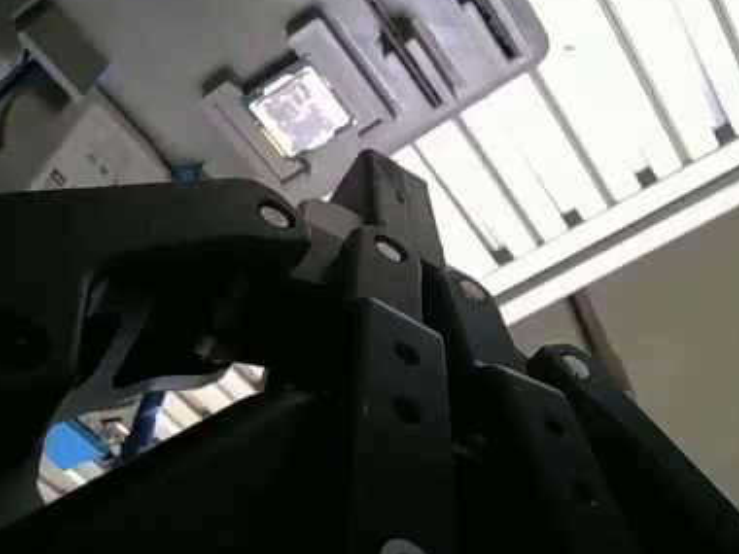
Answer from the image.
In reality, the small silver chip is 3.4 cm wide.
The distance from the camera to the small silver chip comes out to 32.9 cm.
